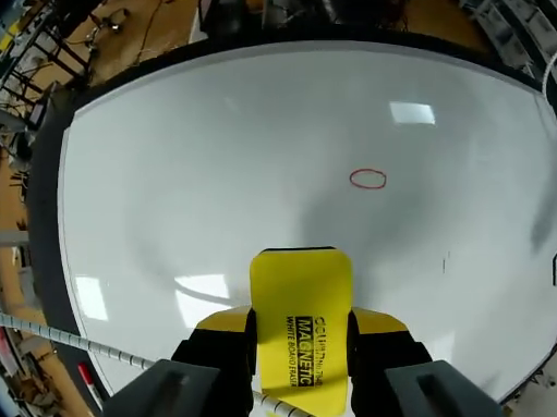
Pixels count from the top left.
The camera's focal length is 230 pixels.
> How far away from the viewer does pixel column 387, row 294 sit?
Looks like 17.8 centimeters.
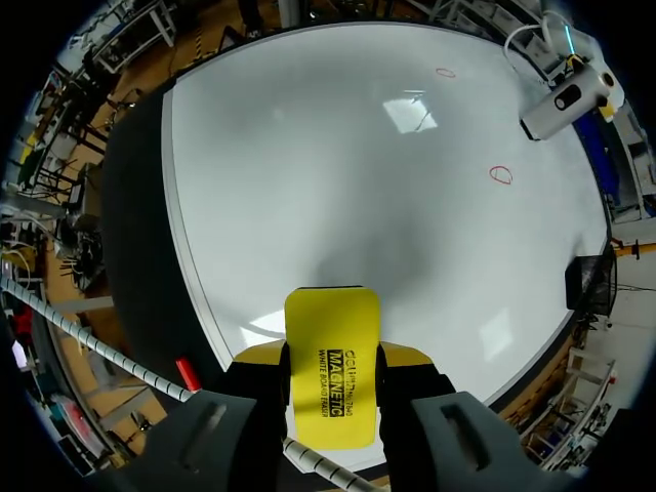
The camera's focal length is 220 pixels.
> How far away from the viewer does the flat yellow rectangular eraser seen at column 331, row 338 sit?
Looks like 9.3 centimeters.
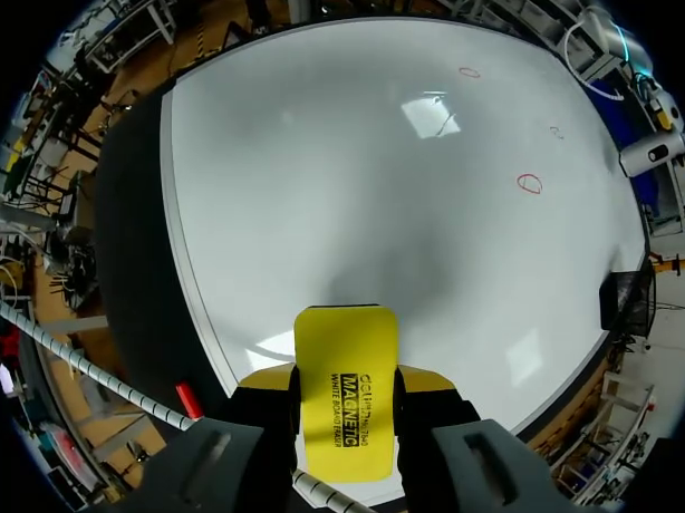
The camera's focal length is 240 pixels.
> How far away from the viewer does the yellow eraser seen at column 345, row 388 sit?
Looks like 9.1 centimeters.
